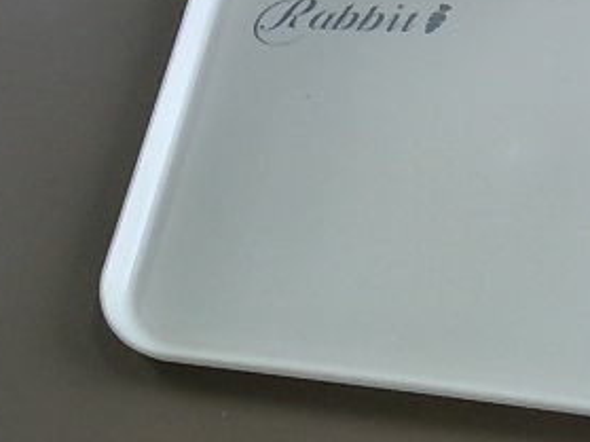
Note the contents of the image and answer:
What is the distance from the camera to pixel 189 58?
0.45m

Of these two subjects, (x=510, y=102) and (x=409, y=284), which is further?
(x=510, y=102)

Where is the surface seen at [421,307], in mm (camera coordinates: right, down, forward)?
(48, 33, 368)

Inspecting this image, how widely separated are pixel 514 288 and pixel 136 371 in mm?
149

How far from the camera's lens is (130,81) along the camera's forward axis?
455mm

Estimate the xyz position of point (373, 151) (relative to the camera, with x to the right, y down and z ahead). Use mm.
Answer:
(32, -29, 407)

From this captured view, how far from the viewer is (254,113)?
1.411ft

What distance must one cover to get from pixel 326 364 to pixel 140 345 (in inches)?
2.83

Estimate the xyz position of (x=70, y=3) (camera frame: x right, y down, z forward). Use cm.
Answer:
(-10.9, -10.5, 48.8)

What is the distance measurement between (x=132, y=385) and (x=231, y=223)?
78mm

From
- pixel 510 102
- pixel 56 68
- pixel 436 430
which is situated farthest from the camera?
pixel 56 68

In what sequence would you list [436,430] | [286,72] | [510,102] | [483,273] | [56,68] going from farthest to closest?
[56,68] → [286,72] → [510,102] → [483,273] → [436,430]

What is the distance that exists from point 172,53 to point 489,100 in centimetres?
14.2

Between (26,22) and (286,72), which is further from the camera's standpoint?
(26,22)

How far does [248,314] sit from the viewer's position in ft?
1.25

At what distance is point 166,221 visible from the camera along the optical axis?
41.1 centimetres

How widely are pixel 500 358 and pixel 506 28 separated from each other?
5.97 inches

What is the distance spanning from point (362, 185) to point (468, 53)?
0.08 metres

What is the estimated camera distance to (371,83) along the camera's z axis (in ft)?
1.39

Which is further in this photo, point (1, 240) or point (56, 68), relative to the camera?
point (56, 68)

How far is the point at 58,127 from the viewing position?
1.477ft

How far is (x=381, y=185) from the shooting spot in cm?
39.8

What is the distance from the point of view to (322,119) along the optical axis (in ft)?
1.38
